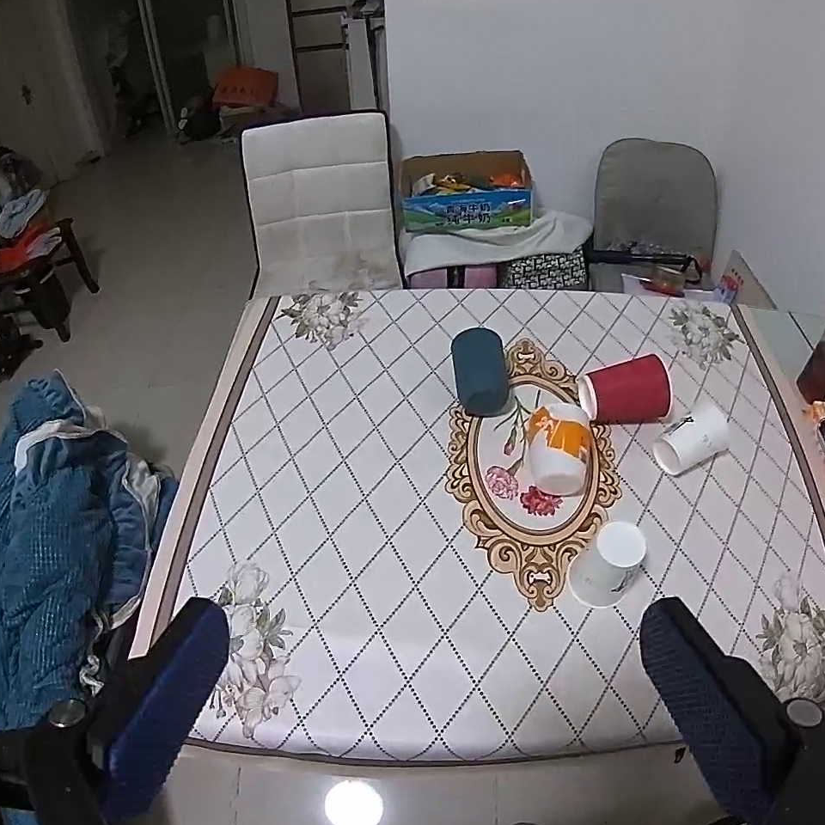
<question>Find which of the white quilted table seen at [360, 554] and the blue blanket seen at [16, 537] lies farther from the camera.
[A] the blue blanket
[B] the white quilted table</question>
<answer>[A]</answer>
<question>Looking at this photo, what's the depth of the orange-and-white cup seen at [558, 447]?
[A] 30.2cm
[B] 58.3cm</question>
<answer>[B]</answer>
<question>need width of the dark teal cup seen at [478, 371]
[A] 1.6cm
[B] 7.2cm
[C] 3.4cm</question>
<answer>[B]</answer>
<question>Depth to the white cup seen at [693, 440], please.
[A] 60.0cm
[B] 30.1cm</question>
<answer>[A]</answer>
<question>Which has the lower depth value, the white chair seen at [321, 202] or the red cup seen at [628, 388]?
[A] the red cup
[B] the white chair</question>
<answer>[A]</answer>
